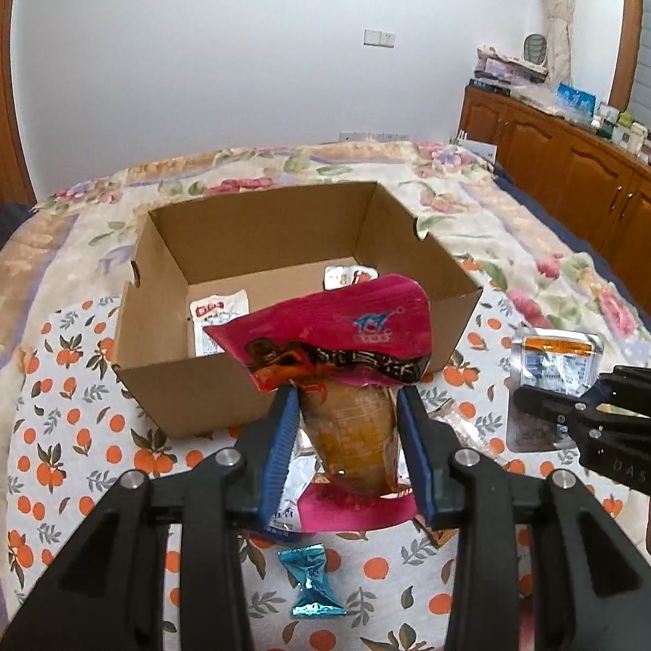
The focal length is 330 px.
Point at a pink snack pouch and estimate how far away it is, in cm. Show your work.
Location: (366, 333)
Edge pixels: (246, 367), (429, 321)
Apparent span = sqrt((429 - 246)^2 + (367 - 321)^2) = 189 px
True span: about 6.6 cm
Distance from the camera = focal length * true span / apparent span = 330 * 6.6 / 189 = 11.5 cm
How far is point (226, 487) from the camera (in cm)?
6.8
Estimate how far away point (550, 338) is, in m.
0.189
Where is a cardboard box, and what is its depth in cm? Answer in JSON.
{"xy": [271, 243], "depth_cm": 43.4}
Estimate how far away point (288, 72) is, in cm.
130.4
